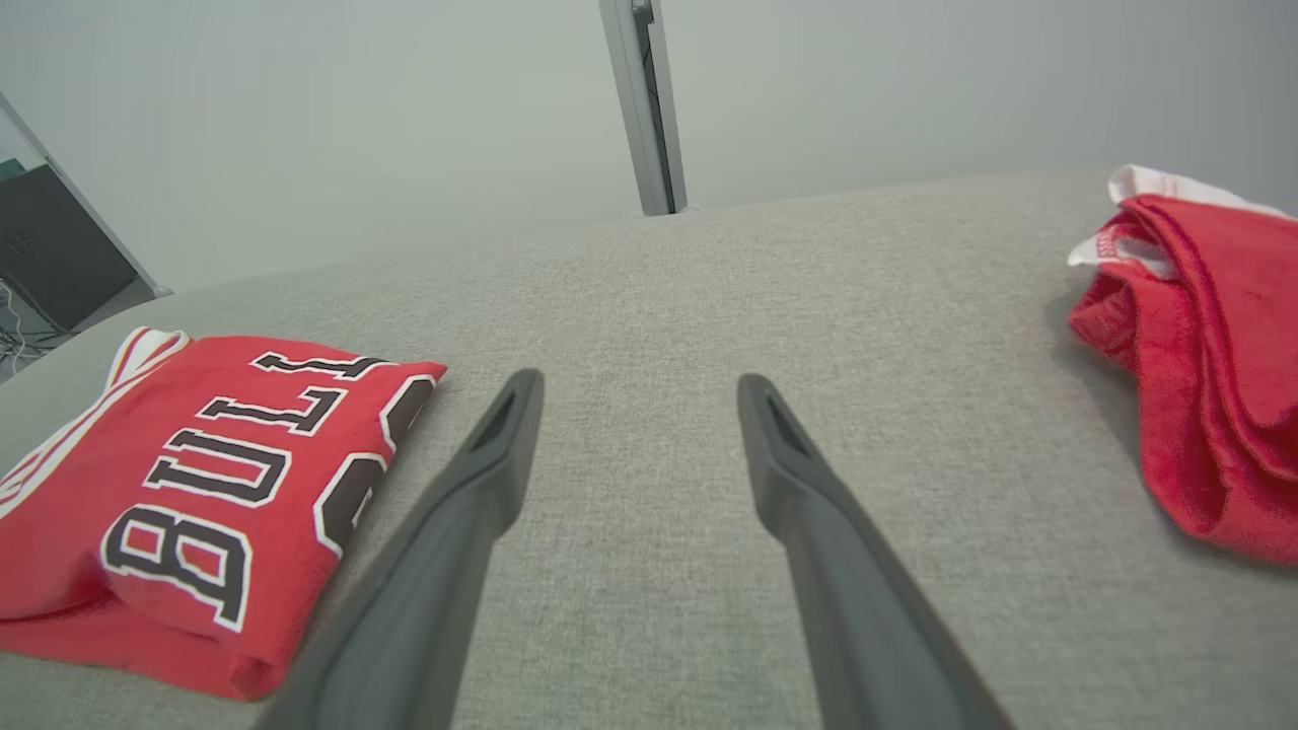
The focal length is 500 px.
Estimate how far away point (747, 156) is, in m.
0.64
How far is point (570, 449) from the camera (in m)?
0.21
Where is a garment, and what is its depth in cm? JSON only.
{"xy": [183, 505], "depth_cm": 17.3}
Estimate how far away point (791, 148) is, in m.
0.62
